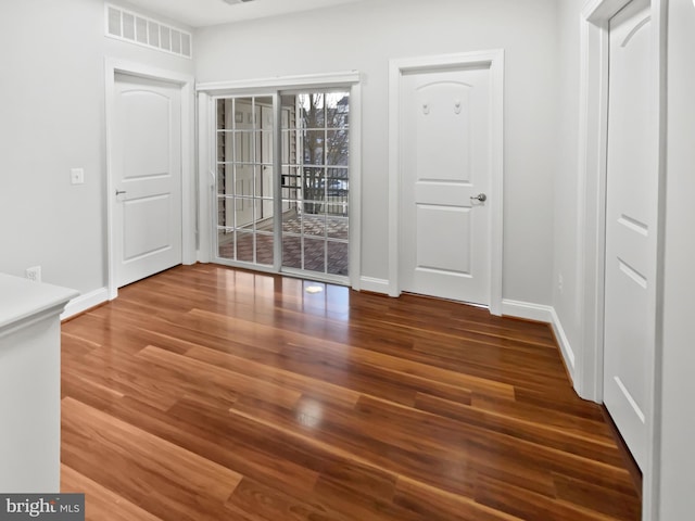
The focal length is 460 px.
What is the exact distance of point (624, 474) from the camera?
179cm

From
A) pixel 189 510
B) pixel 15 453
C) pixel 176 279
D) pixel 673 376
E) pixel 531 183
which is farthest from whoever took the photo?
pixel 176 279

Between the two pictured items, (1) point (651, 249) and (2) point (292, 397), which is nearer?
(1) point (651, 249)

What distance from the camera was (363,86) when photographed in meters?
4.01

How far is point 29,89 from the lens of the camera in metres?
3.13

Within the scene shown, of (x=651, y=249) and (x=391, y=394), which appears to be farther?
(x=391, y=394)

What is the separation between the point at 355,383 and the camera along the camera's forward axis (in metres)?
2.53

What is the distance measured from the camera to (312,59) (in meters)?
4.21

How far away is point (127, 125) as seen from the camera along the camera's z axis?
4172 mm

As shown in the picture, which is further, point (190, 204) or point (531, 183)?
point (190, 204)

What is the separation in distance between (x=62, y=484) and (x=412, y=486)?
1308mm

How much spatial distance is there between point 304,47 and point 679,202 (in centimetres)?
377

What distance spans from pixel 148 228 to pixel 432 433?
3.60 m

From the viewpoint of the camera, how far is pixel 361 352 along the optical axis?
2949mm

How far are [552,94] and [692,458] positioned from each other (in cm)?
287

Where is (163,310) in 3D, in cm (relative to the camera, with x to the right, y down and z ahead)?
(-148, 41, 367)

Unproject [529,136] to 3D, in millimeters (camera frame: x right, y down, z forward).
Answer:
(1367, -935, 3422)

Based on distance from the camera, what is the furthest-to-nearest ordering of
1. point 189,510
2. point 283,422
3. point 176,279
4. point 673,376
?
point 176,279 > point 283,422 > point 189,510 > point 673,376

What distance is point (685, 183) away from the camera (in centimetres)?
113

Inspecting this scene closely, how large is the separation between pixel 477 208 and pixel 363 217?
101 centimetres

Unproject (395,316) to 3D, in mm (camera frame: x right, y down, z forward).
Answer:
(383, 443, 3609)

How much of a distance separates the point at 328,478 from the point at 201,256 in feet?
12.6

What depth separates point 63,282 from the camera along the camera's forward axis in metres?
3.51
